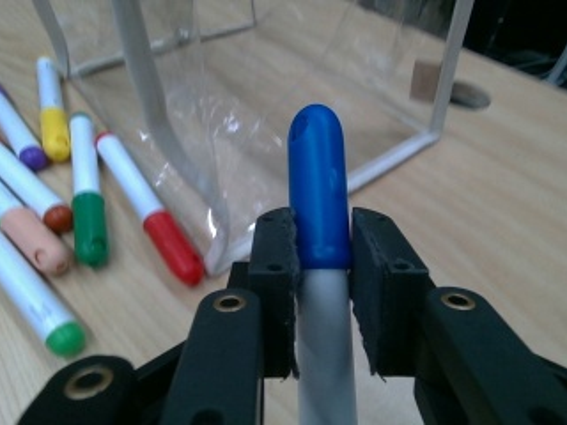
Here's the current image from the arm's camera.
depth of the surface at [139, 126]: 0.286 m.
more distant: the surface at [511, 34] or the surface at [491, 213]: The surface at [511, 34].
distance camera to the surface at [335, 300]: 0.092 m.
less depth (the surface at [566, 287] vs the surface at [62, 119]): The surface at [566, 287].
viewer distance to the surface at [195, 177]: 0.169 m.
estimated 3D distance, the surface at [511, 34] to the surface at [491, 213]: 1.979 m.
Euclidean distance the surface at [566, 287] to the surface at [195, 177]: 0.207 m.
